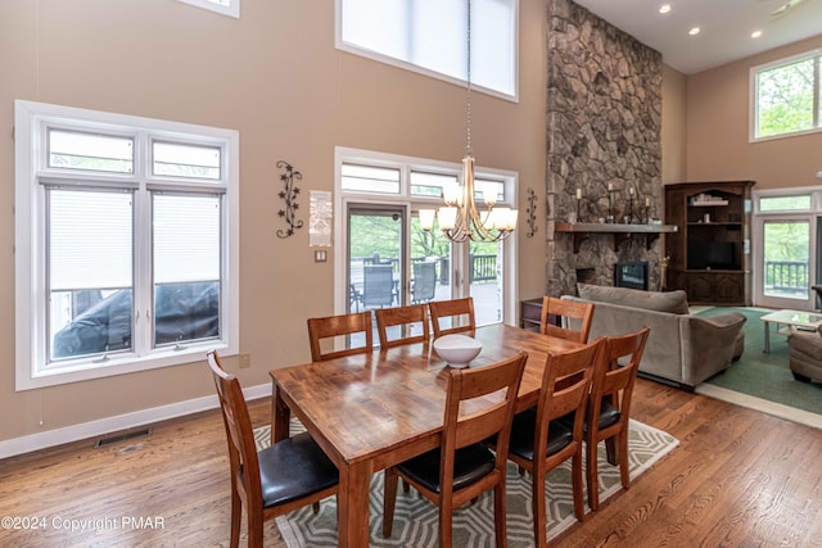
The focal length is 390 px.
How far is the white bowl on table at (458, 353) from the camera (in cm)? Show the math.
Endpoints: (433, 347), (482, 347)
True size ~ 28.0 cm
Size in pixels = 482 - 433 = 49 px
Distance = focal length * true size / size in pixels = 390 * 28.0 / 49 = 222.9 cm
